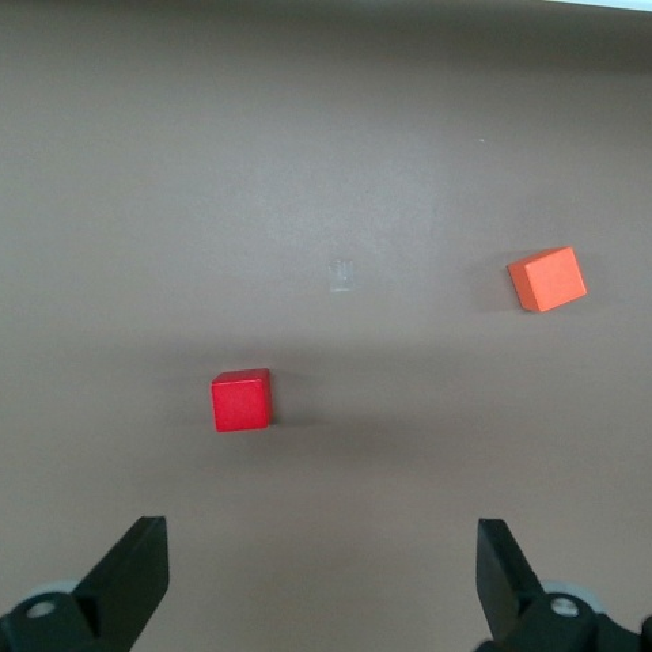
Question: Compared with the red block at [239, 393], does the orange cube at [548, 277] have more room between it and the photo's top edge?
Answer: No

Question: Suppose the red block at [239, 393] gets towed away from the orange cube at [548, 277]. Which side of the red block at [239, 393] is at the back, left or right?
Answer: Right

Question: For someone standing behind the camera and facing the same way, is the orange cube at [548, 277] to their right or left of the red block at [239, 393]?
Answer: Right

